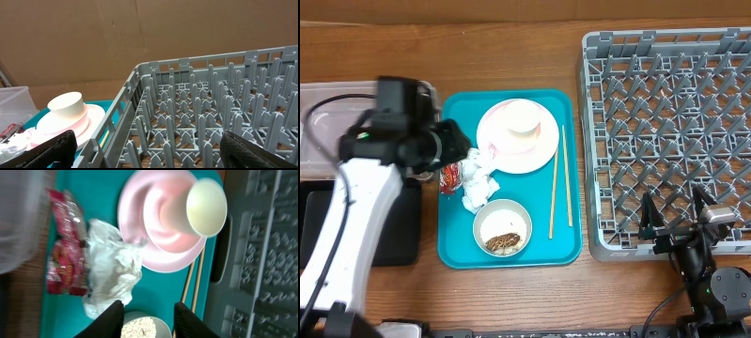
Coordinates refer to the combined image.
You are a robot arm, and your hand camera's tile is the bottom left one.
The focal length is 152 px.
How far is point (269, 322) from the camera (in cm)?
24.8
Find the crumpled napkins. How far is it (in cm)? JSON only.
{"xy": [114, 271], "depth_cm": 20.9}
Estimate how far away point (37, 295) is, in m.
0.212
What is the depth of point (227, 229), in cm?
32.8
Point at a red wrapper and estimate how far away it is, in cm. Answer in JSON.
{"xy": [65, 263], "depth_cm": 19.5}
